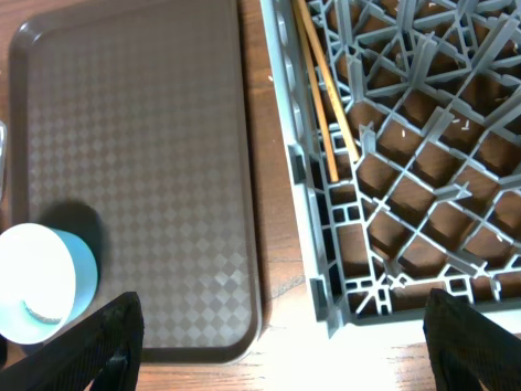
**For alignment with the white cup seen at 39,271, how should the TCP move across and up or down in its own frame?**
It's 11.0 inches to the left and 6.9 inches down in the gripper's frame.

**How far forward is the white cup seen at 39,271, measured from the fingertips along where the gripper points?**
About 9.9 inches along the axis.

